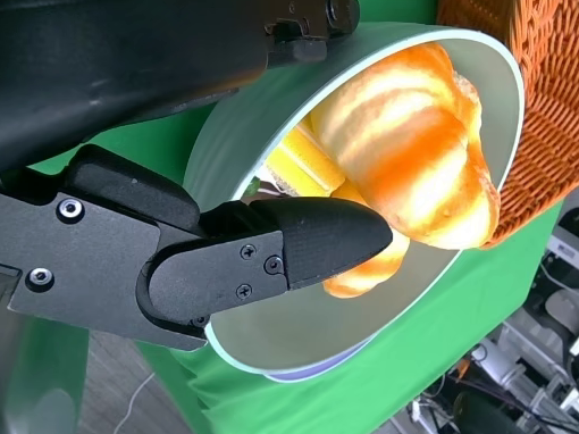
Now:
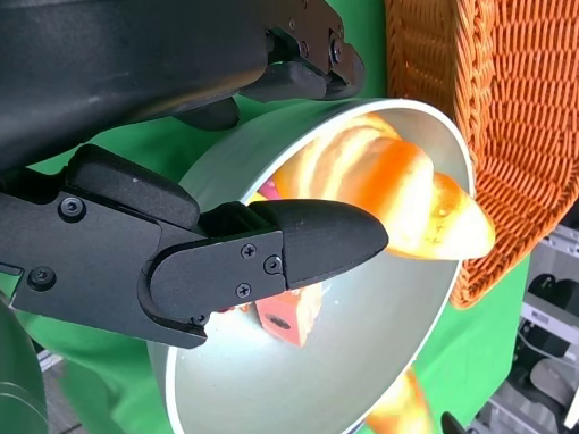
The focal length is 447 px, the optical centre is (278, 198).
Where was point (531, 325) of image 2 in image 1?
[556, 257]
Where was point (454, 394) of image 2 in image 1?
[466, 316]
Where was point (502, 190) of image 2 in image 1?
[546, 130]
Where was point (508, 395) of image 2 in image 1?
[520, 318]
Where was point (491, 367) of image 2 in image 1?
[506, 295]
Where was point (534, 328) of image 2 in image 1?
[557, 260]
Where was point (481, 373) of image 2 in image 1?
[496, 301]
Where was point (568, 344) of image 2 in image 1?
out of view
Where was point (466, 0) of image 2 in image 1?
out of view
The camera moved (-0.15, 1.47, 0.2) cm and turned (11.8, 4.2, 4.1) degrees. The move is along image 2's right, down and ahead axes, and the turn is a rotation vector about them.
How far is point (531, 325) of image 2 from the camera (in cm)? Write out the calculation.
Same point in image 1: (556, 257)
Lens distortion: small
Corrected for the turn = (556, 257) rotated by (-11.8, -4.2, -4.1) degrees = (530, 330)
Shift in y = 330 − 325 = 5 px, too small to triangulate
Depth by eye ≈ 135.4 cm
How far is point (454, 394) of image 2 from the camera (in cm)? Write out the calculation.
Same point in image 1: (466, 316)
Lens distortion: small
Corrected for the turn = (466, 316) rotated by (-11.8, -4.2, -4.1) degrees = (453, 403)
Shift in y = 403 − 394 = 9 px, too small to triangulate
Depth by eye ≈ 64.8 cm
